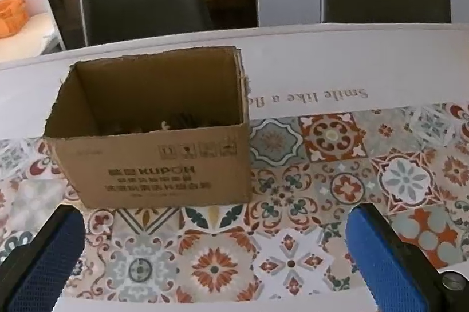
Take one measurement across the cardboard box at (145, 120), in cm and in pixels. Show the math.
True size ≈ 20.5 cm
Edge pixels: (141, 55), (151, 207)
Size in the image = √((151 − 141)² + (207 − 55)²) = 152 px
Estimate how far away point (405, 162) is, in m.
0.47
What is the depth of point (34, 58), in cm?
81.6
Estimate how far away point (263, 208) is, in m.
0.45
